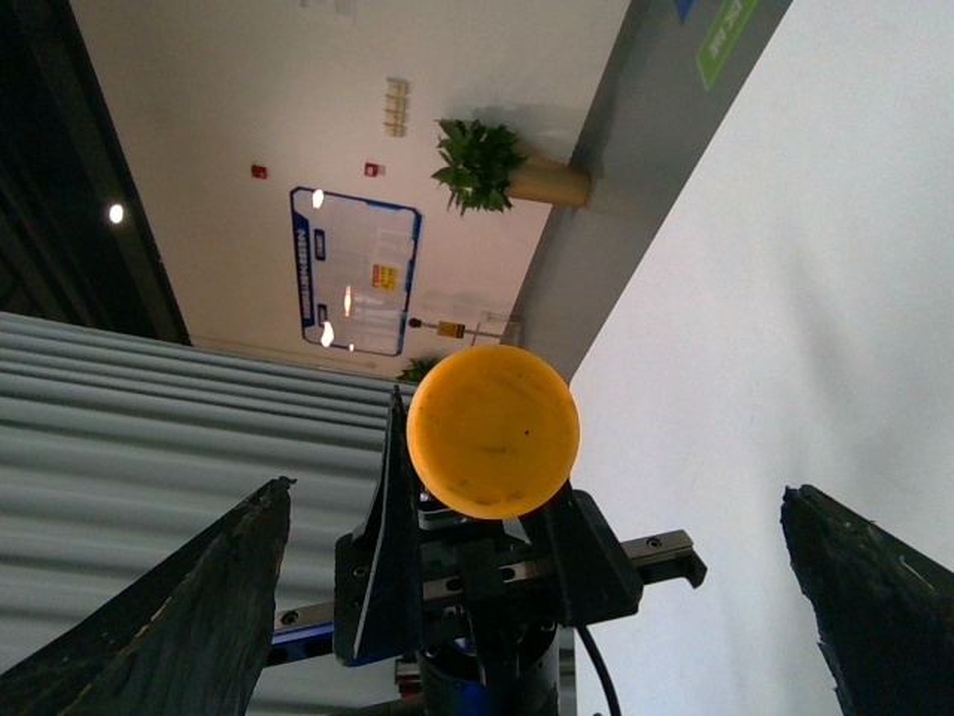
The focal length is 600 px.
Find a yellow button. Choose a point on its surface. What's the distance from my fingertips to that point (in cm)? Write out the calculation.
Where the fingertips would meet: pixel (524, 499), depth: about 10.0 cm
Yellow button: pixel (492, 416), depth: about 12.9 cm
Forward = object depth - fingertip depth = 12.9 - 10.0 = 2.9 cm
Right of the fingertips: about -0.5 cm
Down from the fingertips: about -1.1 cm
Straight-line distance = sqrt(forward^2 + right^2 + down^2) = sqrt(2.9^2 + (-0.5)^2 + (-1.1)^2) = 3.1 cm
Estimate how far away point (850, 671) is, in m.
0.084
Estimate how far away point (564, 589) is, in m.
0.195
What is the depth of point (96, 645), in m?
0.062
